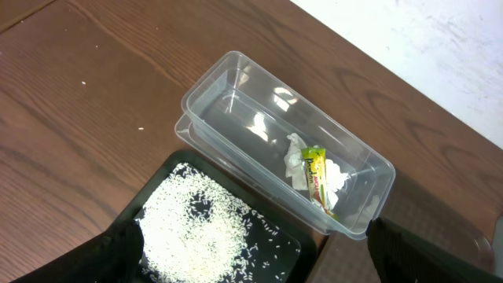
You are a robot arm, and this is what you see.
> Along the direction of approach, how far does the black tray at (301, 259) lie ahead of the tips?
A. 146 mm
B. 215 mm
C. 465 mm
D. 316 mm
B.
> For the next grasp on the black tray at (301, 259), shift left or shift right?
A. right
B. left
A.
